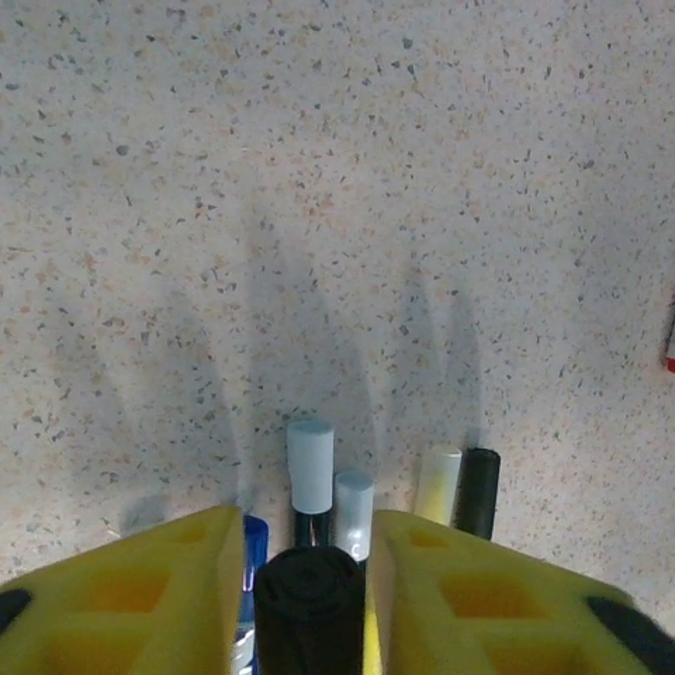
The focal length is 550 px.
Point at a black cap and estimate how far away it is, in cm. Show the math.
Pixel: (310, 615)
Edge pixels: (255, 610), (363, 610)
Size in pixels = 363 - 255 = 108 px
Actual size ~ 1.7 cm
Depth = focal length * actual size / size in pixels = 550 * 1.7 / 108 = 8.7 cm
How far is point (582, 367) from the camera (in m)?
0.269
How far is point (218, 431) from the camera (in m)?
0.191
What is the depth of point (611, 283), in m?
0.267
